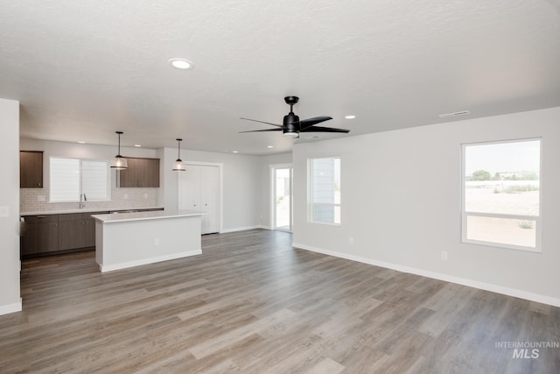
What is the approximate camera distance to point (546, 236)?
3555mm

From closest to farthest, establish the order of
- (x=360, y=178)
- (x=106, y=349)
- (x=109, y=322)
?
(x=106, y=349) → (x=109, y=322) → (x=360, y=178)

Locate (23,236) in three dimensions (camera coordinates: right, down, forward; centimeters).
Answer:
(-500, 97, 550)

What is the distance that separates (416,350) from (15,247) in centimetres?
439

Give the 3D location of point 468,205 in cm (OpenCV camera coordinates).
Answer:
(282, 27, 423)

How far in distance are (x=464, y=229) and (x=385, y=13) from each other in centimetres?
375

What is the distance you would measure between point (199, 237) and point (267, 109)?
355 centimetres

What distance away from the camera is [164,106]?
347cm

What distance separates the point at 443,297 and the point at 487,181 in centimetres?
178

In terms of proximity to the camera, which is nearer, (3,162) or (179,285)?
(3,162)

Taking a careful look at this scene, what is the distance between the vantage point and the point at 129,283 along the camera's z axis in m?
4.20

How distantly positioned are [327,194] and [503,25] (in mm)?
4548

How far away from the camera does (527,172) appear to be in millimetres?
3762

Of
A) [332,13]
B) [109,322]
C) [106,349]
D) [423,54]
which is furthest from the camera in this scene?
[109,322]

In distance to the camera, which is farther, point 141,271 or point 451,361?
point 141,271

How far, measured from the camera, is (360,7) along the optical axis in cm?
156

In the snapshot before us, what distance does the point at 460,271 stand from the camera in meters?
4.22

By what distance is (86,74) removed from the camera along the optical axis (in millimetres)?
2469

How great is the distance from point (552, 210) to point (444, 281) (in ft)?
5.44

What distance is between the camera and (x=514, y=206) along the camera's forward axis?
387 centimetres

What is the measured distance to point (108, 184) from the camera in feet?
22.8

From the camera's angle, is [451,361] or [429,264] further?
[429,264]

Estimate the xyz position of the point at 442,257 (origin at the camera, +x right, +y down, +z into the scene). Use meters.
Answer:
(2.53, 1.10, 4.41)
